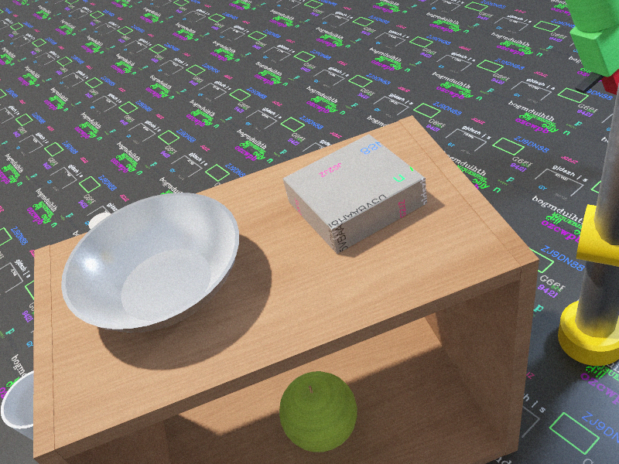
How far is the bowl at (151,263) from me, looking through this camera?
48.0 centimeters.
Where along the depth axis is the box at (355,192), counting from the camera?
46.0 centimeters.
What's the spatial distance between the box at (355,192) and the spot at (401,454)?
30.4 centimeters.
What distance is the spot at (447,330) from the camera at?
65.4 centimeters.
Estimate the distance that separates the bowl at (151,263) and the spot at (37,400).
12.6 centimeters.
How far is the spot at (497,438) to the spot at (499,107)?
58.4 centimeters.
Find the depth of the spot at (497,438).
61.3 centimeters.
does the spot at (499,107) sit closer to the lens than the spot at (301,276) does
No.
